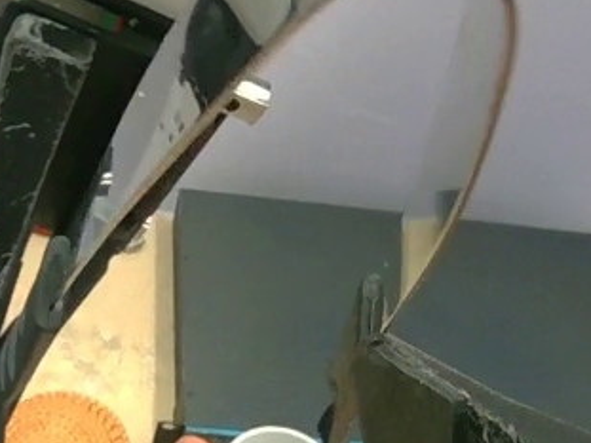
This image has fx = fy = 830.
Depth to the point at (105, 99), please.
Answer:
~0.216 m.
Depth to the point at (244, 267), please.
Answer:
~0.769 m.
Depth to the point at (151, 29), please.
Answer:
~0.215 m.
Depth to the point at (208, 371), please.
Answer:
~0.666 m.
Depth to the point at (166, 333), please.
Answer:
~0.738 m.
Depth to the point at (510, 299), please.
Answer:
~0.826 m.
